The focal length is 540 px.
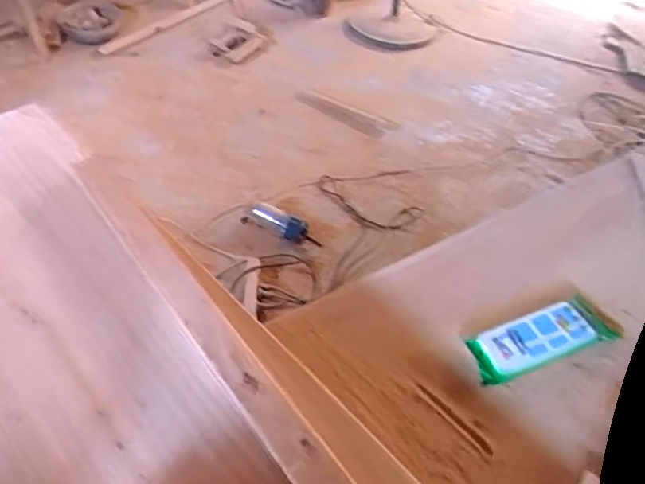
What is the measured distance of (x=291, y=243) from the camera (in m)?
1.664

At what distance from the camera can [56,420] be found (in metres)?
0.611

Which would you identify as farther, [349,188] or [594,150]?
[594,150]

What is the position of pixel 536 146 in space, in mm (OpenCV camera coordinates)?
(860, -383, 2177)

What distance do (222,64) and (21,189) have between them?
187.5 cm

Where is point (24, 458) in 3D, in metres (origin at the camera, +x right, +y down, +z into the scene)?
(-0.320, 0.232, 0.581)

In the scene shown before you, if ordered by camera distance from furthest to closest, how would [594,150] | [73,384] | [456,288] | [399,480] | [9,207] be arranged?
[594,150]
[456,288]
[9,207]
[73,384]
[399,480]

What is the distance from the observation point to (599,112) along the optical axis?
232.4 cm

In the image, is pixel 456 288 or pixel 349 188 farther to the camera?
pixel 349 188

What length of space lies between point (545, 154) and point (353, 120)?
2.505 ft

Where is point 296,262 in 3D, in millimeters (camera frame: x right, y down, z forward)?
(-77, 61, 1617)

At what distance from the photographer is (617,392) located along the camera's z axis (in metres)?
0.799

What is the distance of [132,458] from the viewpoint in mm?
584

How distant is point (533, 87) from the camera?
253.0 cm

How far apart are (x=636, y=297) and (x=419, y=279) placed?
0.426 m

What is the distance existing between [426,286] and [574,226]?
0.324 metres

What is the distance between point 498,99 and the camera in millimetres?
2386

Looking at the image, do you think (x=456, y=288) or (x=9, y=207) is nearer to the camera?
(x=9, y=207)

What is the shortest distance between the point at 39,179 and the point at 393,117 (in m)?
1.662

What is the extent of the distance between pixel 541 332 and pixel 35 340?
28.21 inches

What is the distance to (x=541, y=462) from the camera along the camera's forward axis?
0.725 m

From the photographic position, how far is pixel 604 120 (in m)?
2.267

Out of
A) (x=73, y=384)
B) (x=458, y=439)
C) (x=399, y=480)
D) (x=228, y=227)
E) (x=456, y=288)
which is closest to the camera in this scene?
(x=399, y=480)
